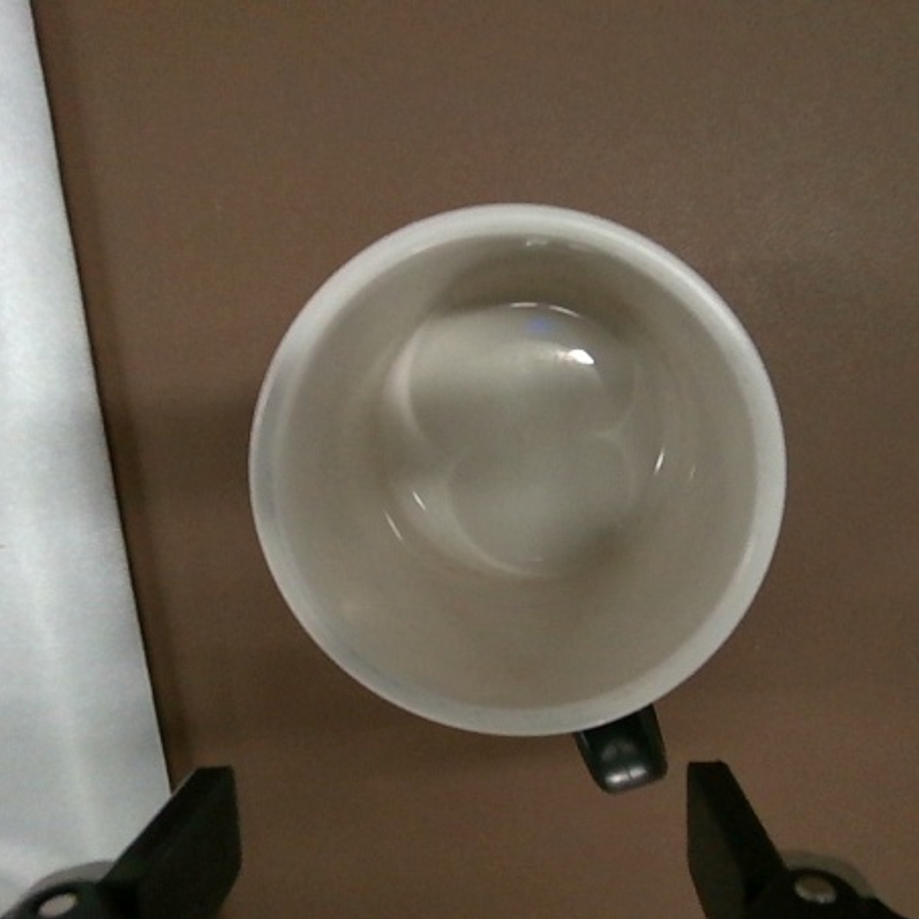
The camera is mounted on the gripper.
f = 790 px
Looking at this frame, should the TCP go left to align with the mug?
No.
